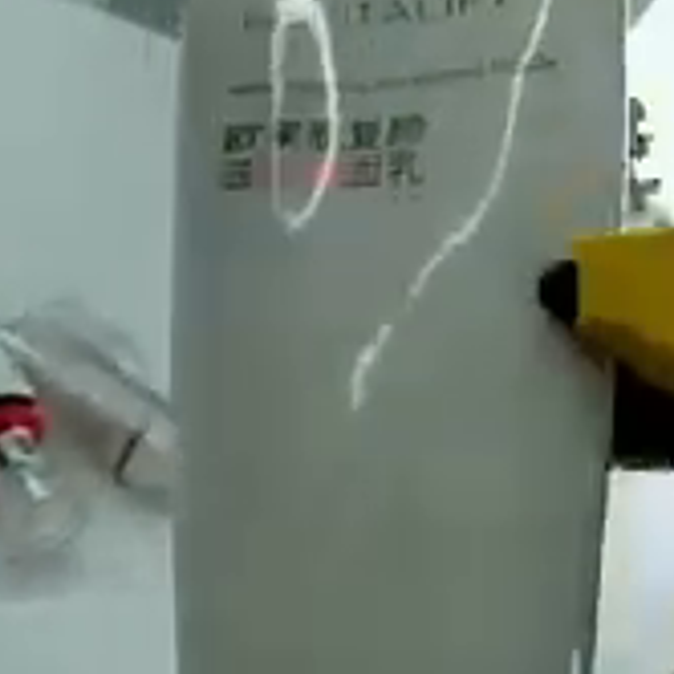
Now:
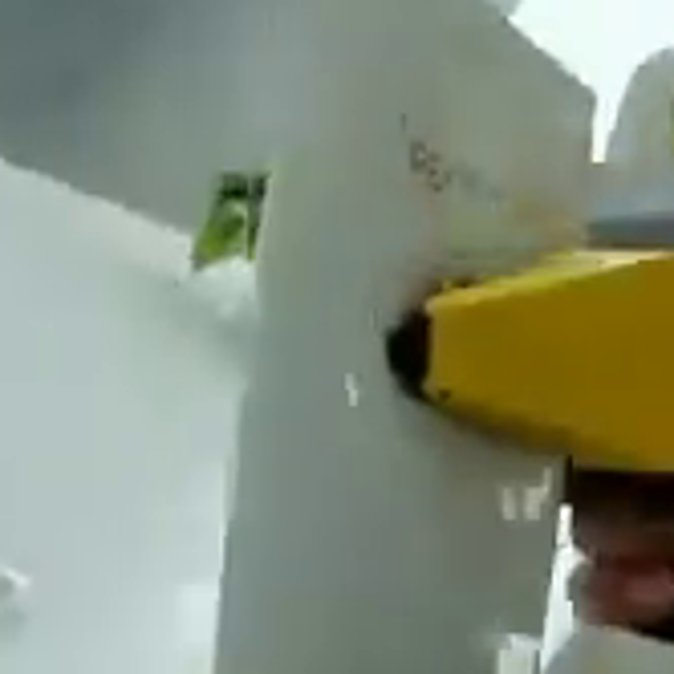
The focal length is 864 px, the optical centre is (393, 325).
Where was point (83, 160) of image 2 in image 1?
hidden
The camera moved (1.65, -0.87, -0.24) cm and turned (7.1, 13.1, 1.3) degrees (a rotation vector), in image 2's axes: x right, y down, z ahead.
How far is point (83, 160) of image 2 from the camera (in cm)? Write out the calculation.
In image 1: hidden, so can't triangulate
Depth by eye ≈ 308.3 cm
